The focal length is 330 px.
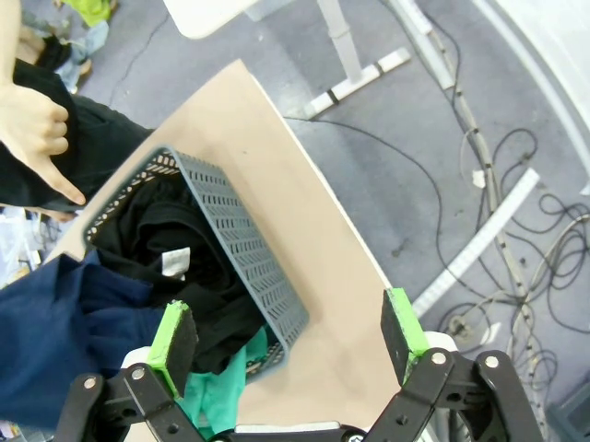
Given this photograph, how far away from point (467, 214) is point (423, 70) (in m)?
0.607

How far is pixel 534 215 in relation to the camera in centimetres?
108.3

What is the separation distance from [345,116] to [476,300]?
2.977 ft

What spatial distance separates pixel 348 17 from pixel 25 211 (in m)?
2.453

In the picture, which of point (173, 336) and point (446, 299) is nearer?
point (173, 336)

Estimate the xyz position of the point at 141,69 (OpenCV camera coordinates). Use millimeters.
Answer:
(-875, -909, 1622)

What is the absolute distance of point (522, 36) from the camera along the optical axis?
39.56 inches

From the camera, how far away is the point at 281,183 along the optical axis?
18.32 inches

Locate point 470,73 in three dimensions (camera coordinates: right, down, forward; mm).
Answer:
(717, -637, 1137)

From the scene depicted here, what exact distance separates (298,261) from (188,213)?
0.172 metres

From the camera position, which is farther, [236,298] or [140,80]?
[140,80]

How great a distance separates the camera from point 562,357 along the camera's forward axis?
40.69 inches

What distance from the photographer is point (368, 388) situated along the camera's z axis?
1.442ft

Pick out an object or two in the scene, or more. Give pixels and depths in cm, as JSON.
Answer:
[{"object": "black garment", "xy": [184, 242], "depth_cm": 37.1}, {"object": "bottoms", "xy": [221, 396], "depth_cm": 34.4}, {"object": "basket", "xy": [234, 242], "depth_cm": 38.2}]

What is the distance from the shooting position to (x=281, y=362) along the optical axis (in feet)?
1.106

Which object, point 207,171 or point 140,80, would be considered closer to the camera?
point 207,171

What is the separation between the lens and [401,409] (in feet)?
0.247

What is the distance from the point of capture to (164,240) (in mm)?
369
